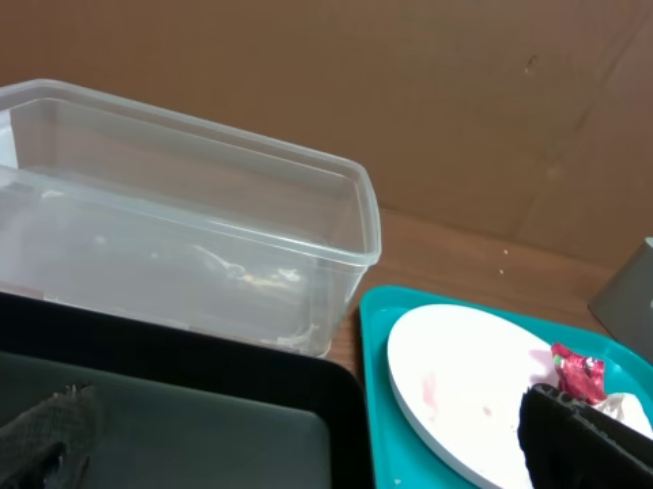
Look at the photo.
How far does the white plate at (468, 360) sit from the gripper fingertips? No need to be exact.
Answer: 32 cm
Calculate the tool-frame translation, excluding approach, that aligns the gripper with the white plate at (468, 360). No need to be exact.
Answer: right by 13 cm and down by 18 cm
